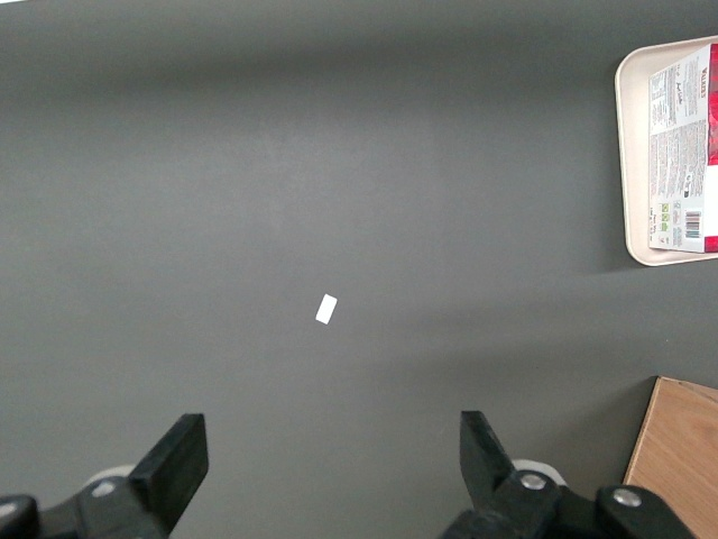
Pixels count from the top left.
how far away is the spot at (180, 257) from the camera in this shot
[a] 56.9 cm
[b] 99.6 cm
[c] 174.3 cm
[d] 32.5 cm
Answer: [a] 56.9 cm
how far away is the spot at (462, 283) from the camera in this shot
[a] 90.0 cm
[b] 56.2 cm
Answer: [b] 56.2 cm
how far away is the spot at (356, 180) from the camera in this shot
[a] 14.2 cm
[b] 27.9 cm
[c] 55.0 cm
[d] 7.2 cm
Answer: [c] 55.0 cm
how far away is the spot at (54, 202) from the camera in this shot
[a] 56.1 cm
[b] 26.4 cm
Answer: [a] 56.1 cm
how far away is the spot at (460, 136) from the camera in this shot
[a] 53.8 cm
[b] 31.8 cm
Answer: [a] 53.8 cm
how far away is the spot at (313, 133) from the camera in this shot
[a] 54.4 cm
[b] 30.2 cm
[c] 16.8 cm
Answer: [a] 54.4 cm
